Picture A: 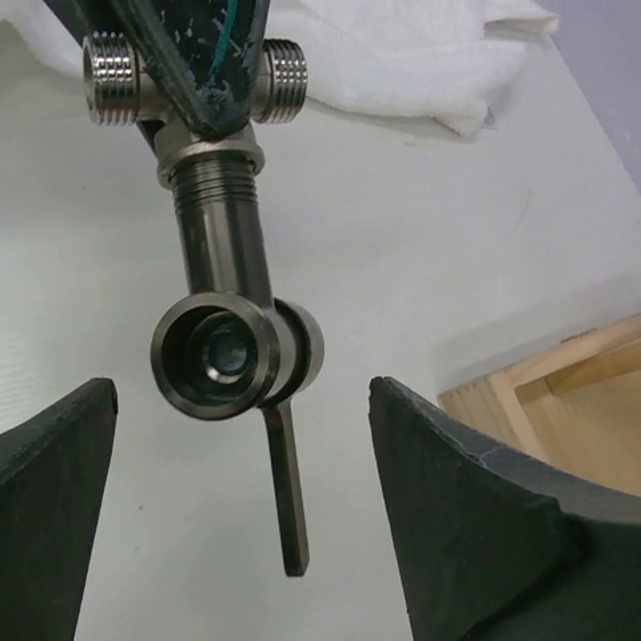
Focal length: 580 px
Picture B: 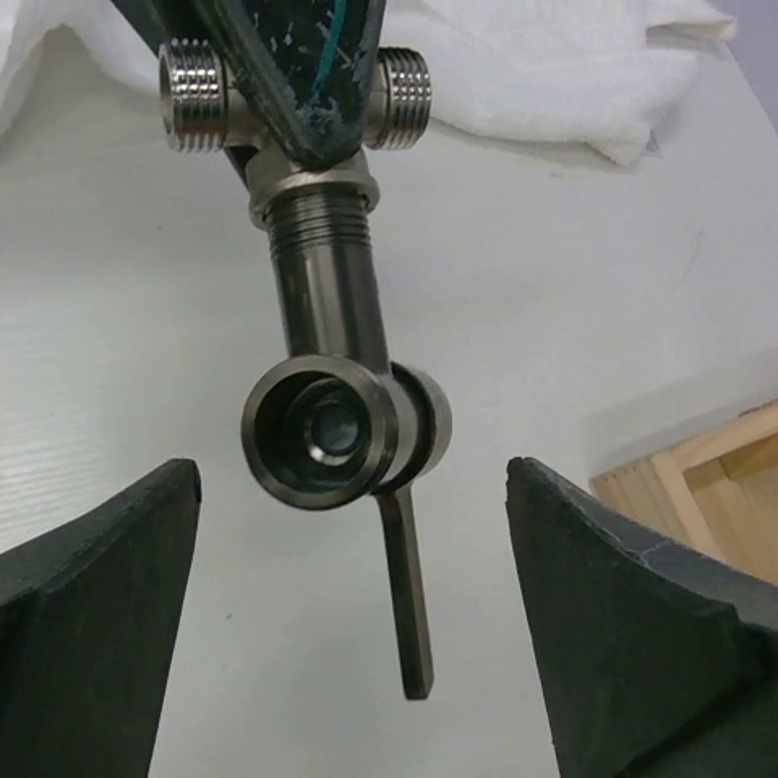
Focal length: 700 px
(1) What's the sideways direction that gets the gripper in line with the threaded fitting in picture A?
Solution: left
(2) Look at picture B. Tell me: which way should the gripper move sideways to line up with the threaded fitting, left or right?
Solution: left
